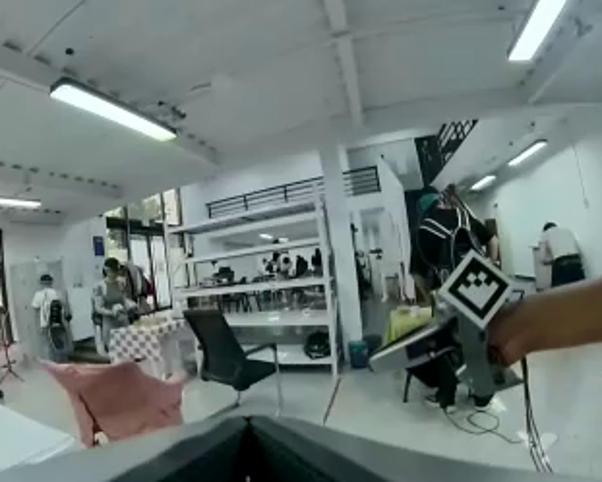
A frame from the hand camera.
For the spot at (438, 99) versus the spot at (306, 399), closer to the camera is the spot at (306, 399).
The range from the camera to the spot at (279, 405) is 1.9 m.
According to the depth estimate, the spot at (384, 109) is 3.0 m from the camera.
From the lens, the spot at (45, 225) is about 3.5 m away.
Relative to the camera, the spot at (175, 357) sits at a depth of 2.8 m.
